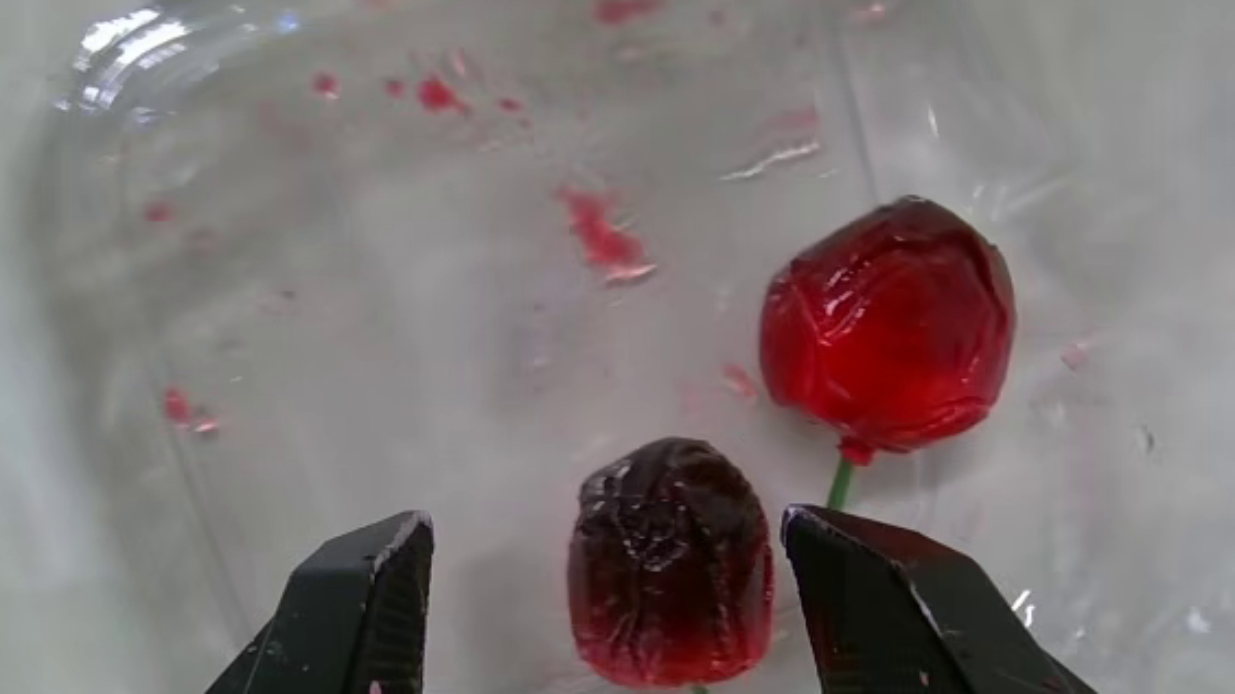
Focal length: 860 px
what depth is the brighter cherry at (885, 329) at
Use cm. 10.0
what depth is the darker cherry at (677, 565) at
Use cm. 9.8
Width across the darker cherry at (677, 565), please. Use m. 0.025
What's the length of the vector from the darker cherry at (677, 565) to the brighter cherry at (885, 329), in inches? 1.5
